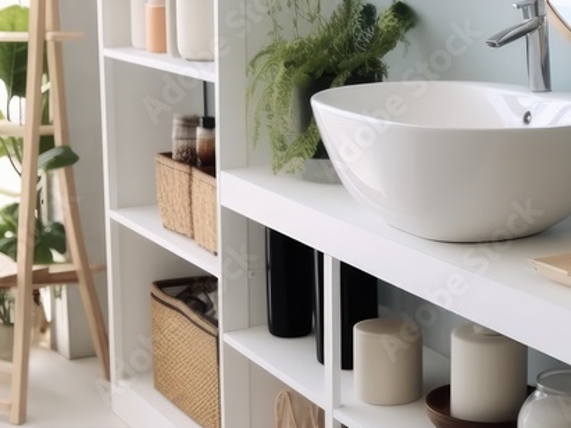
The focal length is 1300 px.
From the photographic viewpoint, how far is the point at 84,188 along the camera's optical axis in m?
4.16

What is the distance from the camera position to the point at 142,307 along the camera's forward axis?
3.64m

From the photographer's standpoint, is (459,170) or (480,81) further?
(480,81)

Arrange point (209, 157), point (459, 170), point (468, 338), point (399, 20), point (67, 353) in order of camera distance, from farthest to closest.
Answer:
point (67, 353), point (209, 157), point (399, 20), point (468, 338), point (459, 170)

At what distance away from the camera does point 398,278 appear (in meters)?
2.13

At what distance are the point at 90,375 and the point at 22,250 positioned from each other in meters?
0.58

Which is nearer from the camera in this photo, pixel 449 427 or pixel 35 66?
pixel 449 427

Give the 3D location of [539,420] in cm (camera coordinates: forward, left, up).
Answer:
(200, -39, -32)

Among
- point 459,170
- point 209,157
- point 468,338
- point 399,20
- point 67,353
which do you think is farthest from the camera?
point 67,353

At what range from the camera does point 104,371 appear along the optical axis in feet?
13.1

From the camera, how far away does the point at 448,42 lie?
2.61 metres

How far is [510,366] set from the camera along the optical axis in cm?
225

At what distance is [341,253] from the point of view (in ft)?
7.59

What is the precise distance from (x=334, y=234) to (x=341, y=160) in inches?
9.0

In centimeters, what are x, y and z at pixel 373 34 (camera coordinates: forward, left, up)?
(275, -18, 38)

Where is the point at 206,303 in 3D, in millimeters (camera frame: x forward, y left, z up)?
(3409, 207, -235)

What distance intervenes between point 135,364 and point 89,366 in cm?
51

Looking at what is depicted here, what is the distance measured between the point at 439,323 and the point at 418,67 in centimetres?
55

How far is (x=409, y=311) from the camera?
292 centimetres

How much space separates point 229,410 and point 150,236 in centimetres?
56

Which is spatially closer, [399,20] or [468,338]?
[468,338]

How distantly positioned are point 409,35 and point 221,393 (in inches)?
36.3

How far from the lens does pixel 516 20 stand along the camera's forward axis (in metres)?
2.40
